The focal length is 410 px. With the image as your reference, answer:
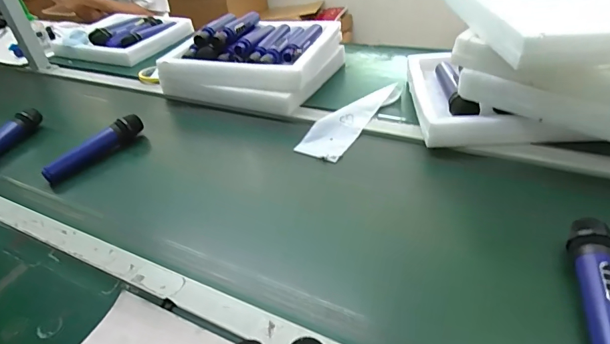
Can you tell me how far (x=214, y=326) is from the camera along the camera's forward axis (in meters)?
0.482

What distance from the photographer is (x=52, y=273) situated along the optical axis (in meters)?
0.565

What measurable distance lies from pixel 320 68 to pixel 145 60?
55.3cm

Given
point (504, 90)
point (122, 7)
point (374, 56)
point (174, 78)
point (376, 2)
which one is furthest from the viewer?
point (376, 2)

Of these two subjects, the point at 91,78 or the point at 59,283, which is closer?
the point at 59,283

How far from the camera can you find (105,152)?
0.799 metres

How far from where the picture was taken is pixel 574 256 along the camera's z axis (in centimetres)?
48.6

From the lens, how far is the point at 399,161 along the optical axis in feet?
2.405

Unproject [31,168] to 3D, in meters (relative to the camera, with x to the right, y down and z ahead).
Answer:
(-0.616, -0.008, 0.915)

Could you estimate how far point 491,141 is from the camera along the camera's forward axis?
2.208ft

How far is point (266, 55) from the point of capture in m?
0.902

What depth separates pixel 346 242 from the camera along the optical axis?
0.759 m

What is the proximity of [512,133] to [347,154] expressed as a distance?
0.264 meters

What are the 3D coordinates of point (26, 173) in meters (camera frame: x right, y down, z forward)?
(-0.617, 0.002, 0.898)

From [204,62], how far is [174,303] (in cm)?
53.9

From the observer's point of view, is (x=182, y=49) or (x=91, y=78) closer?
(x=182, y=49)

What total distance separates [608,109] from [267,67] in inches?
21.97

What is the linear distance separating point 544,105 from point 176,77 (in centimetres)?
71.4

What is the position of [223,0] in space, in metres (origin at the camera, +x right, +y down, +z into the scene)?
(-0.488, -1.031, 2.448)

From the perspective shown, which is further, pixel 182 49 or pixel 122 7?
pixel 122 7

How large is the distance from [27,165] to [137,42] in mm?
478

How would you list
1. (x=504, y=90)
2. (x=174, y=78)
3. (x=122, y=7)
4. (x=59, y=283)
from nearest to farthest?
(x=59, y=283) → (x=504, y=90) → (x=174, y=78) → (x=122, y=7)

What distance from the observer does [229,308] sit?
0.497m
